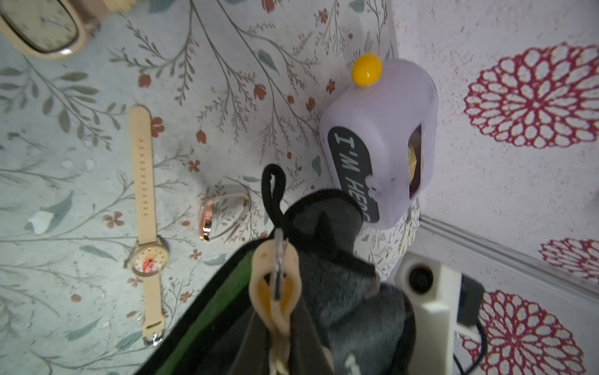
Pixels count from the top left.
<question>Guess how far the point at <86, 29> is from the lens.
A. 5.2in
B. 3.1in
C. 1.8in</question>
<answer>A</answer>
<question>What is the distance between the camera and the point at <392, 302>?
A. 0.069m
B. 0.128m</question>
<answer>B</answer>
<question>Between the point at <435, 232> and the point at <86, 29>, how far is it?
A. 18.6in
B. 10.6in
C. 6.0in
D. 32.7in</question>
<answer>D</answer>
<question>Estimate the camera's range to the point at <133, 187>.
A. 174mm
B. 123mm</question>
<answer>A</answer>
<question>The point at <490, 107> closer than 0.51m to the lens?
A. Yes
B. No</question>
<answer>A</answer>
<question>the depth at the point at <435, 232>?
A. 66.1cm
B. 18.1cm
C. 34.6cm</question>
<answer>A</answer>
